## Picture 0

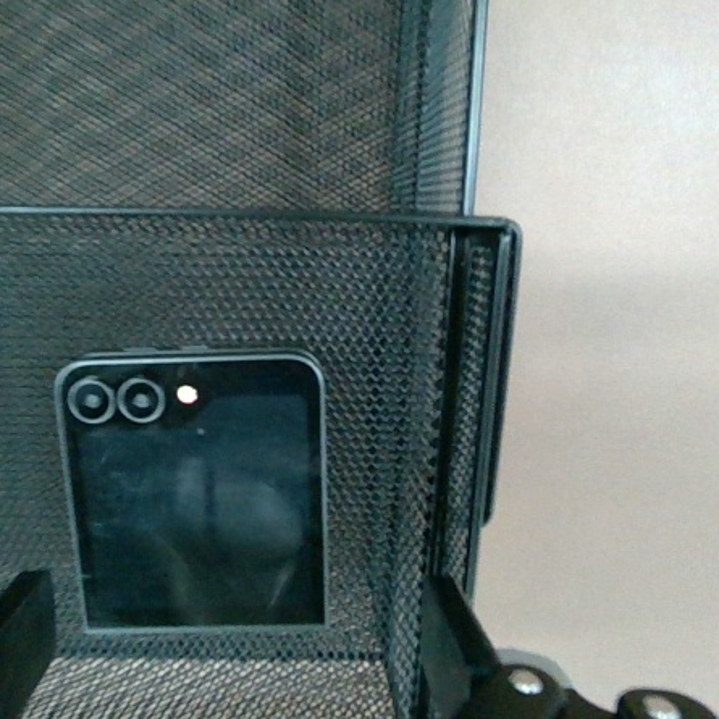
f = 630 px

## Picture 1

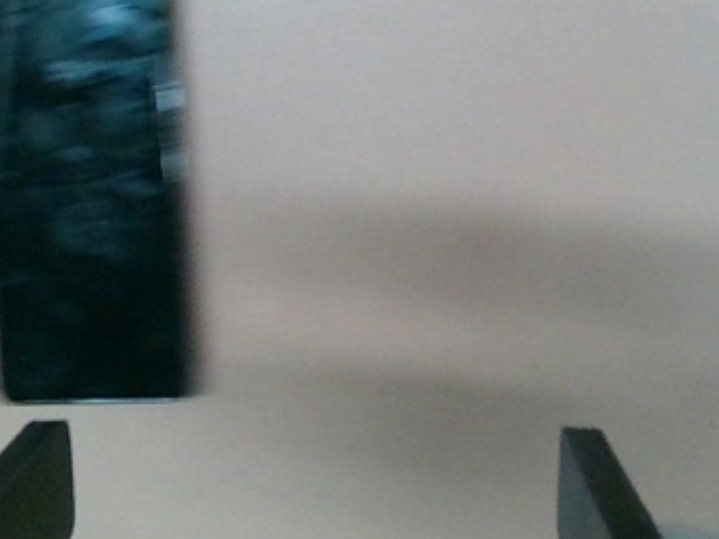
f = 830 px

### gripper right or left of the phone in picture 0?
right

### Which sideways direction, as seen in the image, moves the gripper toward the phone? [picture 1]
left

